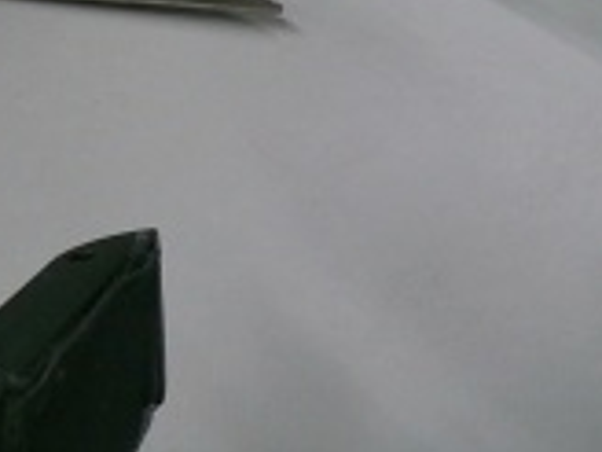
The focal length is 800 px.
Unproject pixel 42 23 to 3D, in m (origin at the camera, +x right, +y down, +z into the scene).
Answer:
(-0.075, -0.059, 0.239)

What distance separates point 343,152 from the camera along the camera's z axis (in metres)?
0.189

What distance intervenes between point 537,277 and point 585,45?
0.076 metres

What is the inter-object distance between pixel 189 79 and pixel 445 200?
0.080 metres

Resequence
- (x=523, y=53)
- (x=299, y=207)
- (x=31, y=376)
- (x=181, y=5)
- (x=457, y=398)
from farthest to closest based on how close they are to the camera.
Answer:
(x=181, y=5)
(x=523, y=53)
(x=299, y=207)
(x=457, y=398)
(x=31, y=376)

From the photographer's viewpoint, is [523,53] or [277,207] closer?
[277,207]

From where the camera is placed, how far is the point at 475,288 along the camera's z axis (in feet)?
0.524

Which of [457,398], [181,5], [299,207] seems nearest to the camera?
[457,398]

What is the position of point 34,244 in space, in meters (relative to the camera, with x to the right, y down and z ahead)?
(-0.059, 0.004, 0.185)

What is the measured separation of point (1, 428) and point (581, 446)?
0.104m

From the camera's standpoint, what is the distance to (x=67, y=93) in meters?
0.217

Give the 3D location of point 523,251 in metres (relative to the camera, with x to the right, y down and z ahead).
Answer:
(0.047, 0.005, 0.164)

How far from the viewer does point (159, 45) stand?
225mm

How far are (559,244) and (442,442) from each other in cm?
5.1

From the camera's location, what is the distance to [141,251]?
9.3 cm

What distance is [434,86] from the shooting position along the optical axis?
0.199 m

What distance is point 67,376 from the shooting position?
7.3cm

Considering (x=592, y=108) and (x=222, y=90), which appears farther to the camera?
(x=222, y=90)

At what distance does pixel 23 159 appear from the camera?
0.665ft

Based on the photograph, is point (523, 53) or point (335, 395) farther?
point (523, 53)

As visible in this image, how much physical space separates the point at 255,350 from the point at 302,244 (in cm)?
2.7

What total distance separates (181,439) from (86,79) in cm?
11.2

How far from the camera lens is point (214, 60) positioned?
21.7 cm
